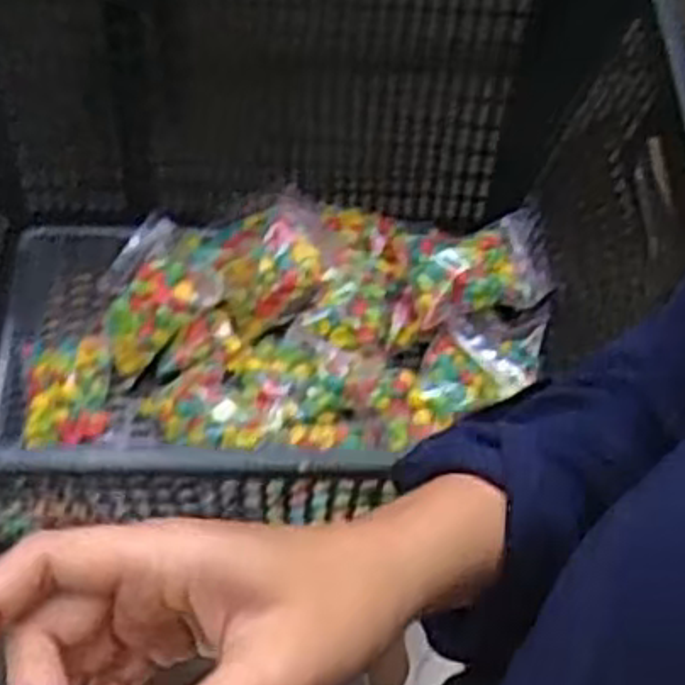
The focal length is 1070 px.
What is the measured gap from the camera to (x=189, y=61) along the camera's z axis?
0.87 m

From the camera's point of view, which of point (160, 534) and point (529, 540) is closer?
point (160, 534)

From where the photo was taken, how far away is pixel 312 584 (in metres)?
0.29

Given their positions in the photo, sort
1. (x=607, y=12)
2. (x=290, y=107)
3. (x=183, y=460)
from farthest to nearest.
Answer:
(x=290, y=107)
(x=607, y=12)
(x=183, y=460)

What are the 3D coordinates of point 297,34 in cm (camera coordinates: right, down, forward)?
(-3.6, -24.5, 84.9)

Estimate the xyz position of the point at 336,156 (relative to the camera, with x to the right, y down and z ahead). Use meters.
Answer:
(-0.006, -0.168, 0.967)

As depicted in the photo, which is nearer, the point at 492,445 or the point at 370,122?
the point at 492,445

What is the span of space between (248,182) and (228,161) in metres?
0.03

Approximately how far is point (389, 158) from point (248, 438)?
0.29 meters

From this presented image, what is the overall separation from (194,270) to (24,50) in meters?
0.22

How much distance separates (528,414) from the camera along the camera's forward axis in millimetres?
412

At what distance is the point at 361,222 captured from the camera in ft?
3.13

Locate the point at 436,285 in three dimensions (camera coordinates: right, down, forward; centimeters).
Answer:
(7.7, -4.7, 87.8)

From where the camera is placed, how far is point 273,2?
0.82m

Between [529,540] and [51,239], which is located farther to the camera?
[51,239]

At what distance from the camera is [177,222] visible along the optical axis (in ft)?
3.25

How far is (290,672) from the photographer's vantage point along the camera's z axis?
0.925 ft

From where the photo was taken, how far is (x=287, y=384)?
0.89 meters

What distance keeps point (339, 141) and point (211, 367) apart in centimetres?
23.3

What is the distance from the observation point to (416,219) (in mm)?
1019

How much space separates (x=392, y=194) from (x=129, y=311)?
270 mm

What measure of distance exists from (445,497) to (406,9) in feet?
1.87

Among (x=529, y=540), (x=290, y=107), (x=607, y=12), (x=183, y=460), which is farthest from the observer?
(x=290, y=107)
